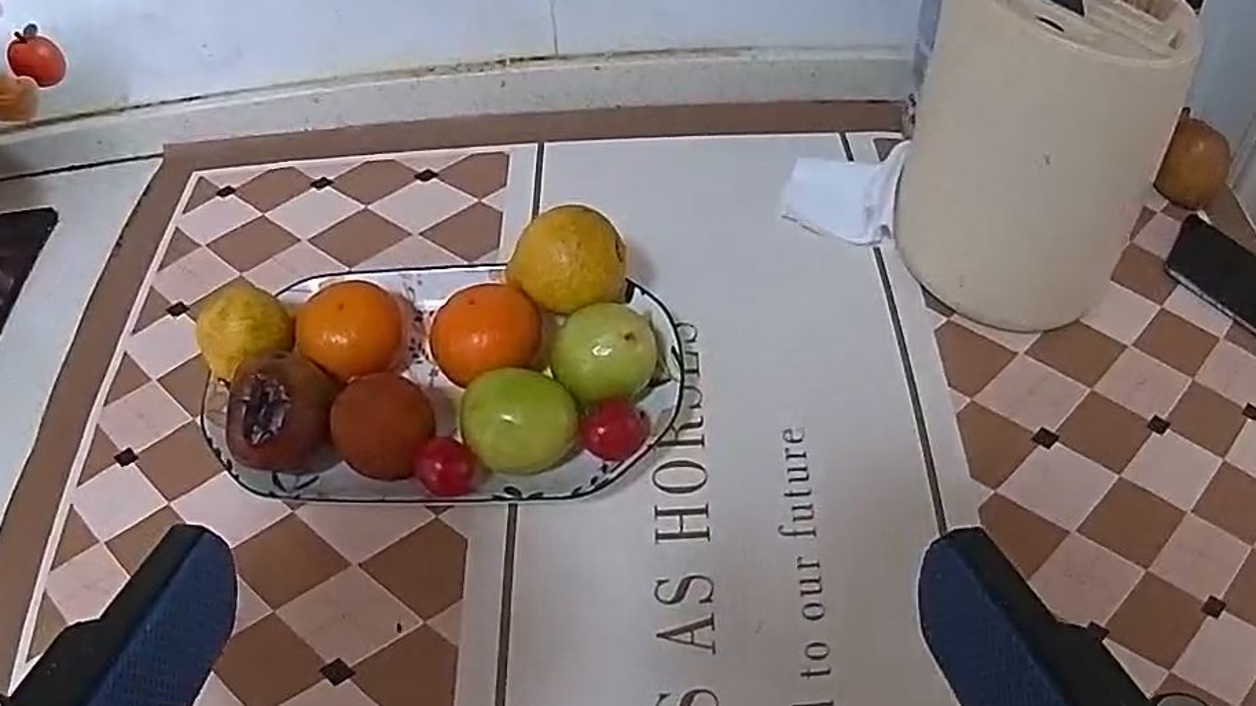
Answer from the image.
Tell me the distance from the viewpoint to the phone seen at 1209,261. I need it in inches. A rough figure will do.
19in
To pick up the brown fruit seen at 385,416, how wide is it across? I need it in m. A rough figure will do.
0.05m
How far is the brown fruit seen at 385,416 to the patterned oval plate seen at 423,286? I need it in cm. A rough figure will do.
12cm
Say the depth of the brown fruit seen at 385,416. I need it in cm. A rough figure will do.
42cm
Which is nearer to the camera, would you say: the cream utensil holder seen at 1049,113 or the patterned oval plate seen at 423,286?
The cream utensil holder
